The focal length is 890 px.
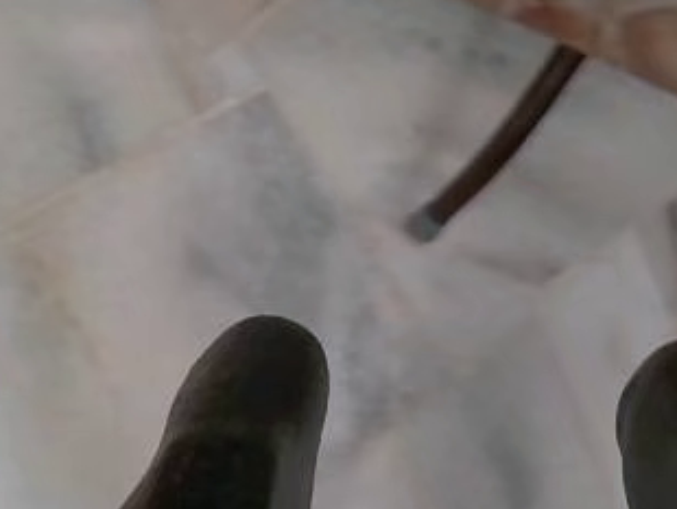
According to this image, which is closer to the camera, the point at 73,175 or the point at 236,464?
the point at 236,464

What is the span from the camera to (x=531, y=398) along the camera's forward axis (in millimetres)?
706

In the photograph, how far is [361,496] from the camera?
2.147ft

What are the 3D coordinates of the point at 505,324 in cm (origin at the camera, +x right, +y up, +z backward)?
(13.7, -5.8, -71.1)

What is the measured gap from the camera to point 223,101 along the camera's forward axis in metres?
0.684

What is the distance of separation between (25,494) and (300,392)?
571 millimetres

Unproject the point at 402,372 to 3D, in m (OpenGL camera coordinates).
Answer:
(0.050, -0.093, -0.681)

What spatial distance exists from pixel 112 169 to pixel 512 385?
1.144 feet

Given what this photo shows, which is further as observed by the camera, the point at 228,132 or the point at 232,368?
the point at 228,132

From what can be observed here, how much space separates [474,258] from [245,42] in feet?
0.801

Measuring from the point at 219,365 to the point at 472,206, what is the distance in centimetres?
64.2

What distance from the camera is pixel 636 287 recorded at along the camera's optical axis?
2.483 feet

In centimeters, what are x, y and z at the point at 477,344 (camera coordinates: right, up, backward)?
(11.2, -7.3, -70.2)

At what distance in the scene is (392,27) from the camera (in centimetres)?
73.1

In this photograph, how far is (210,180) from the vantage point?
671mm

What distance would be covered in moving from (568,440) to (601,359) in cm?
7.7

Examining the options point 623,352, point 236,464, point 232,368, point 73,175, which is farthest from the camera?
point 623,352

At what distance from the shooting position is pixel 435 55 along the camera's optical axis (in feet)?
2.420

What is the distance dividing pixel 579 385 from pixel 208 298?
314 millimetres

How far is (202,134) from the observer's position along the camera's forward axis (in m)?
0.675

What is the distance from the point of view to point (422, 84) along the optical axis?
72.9cm

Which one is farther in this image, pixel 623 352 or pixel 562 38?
pixel 623 352

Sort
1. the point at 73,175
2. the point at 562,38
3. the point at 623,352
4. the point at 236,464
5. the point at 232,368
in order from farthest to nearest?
the point at 623,352 > the point at 73,175 > the point at 562,38 > the point at 232,368 > the point at 236,464
